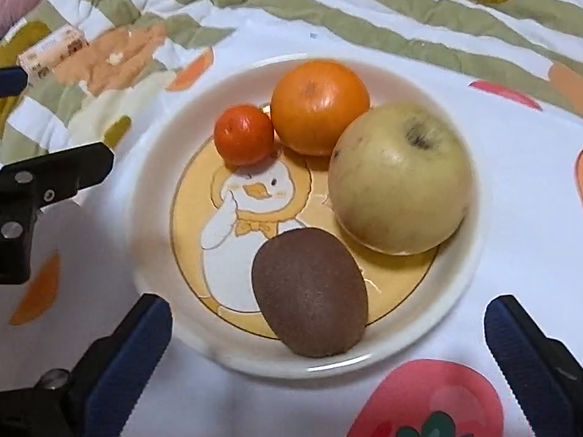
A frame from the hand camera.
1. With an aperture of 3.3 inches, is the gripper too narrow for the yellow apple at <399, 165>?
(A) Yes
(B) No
B
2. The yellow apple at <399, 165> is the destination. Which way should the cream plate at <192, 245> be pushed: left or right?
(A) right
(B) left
A
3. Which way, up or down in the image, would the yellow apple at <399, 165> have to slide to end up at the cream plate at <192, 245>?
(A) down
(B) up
A
